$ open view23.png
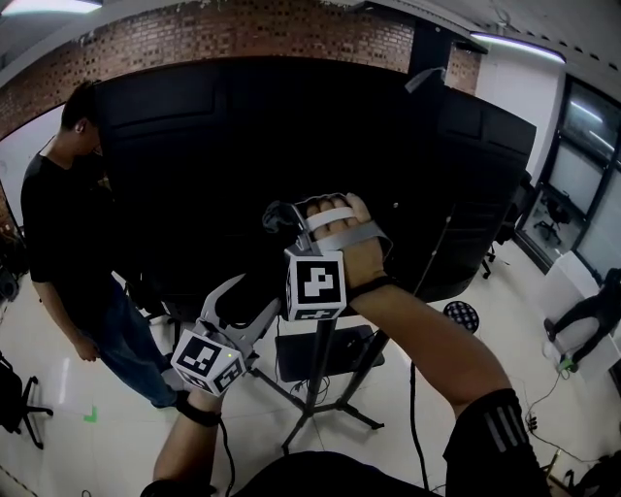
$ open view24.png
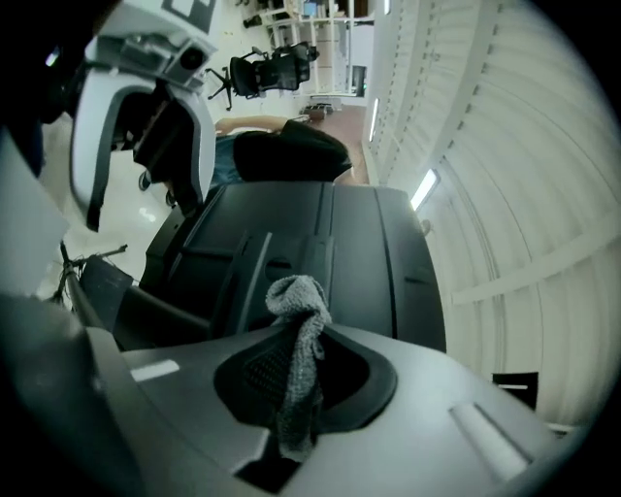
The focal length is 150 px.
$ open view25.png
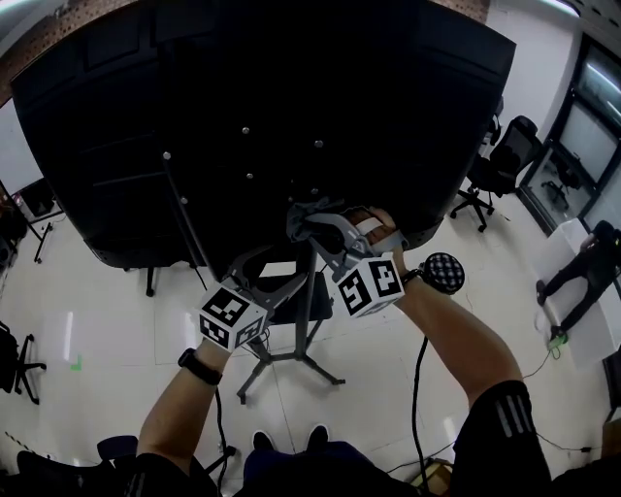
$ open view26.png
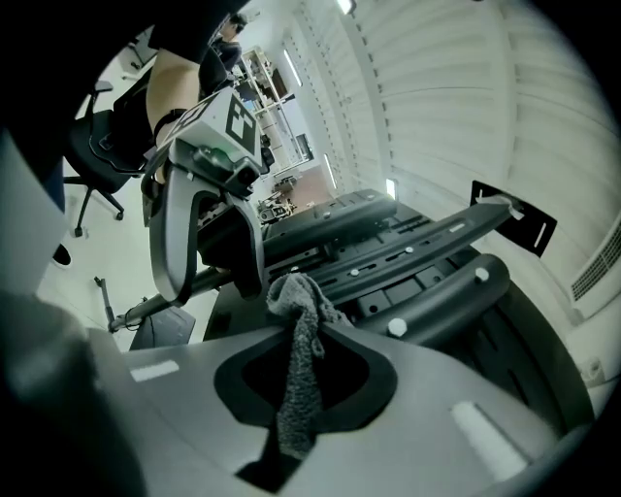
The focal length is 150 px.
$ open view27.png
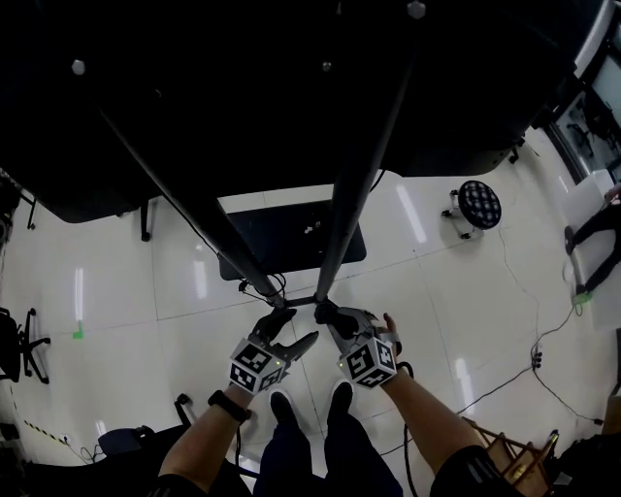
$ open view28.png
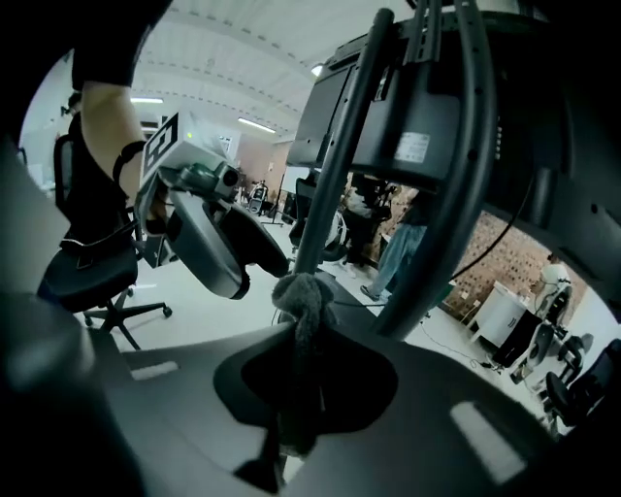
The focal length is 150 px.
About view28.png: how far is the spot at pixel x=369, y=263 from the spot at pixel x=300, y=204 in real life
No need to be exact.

I'd say 1923 mm.

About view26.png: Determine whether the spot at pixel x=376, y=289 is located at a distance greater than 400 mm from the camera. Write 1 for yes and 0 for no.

0

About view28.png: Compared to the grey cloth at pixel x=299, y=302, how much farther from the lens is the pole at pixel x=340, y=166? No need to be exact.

The pole at pixel x=340, y=166 is 137 mm farther back.

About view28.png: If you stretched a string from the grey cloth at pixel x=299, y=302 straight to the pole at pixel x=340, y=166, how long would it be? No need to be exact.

Approximately 235 mm.

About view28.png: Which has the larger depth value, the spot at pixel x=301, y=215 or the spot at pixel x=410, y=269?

The spot at pixel x=301, y=215 is farther.

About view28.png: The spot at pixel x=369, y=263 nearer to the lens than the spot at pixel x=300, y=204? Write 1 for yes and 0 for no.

0

